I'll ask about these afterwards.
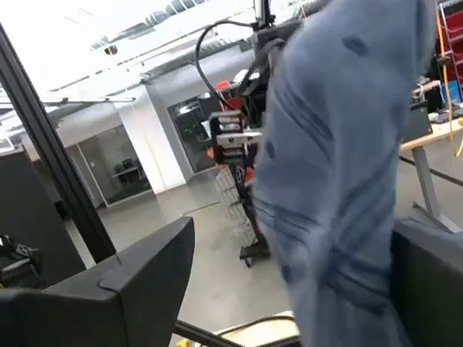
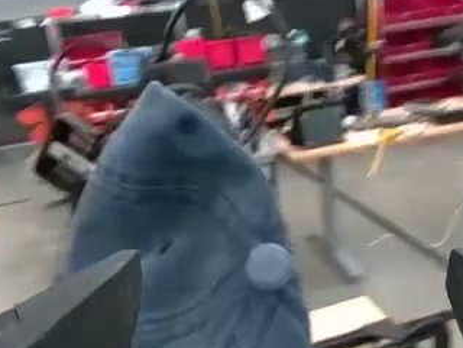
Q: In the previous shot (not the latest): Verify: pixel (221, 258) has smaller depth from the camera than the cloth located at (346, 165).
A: Nope.
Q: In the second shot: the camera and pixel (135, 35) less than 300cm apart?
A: Nope.
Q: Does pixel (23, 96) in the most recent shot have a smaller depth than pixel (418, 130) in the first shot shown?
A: Nope.
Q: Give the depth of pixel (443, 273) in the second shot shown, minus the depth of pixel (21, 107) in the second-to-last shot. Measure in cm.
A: 190.4cm.
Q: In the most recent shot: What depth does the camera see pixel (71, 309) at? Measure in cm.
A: Around 7.4cm.
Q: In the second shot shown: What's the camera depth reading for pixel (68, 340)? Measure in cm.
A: Around 7.2cm.
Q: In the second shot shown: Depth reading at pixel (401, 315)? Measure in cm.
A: Around 217.8cm.
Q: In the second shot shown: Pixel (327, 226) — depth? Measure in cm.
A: Around 280.0cm.
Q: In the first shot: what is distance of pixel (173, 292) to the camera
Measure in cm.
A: Around 8.7cm.
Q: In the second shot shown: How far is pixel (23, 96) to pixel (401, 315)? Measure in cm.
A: Around 222.5cm.
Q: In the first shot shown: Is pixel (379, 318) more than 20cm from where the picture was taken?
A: Nope.
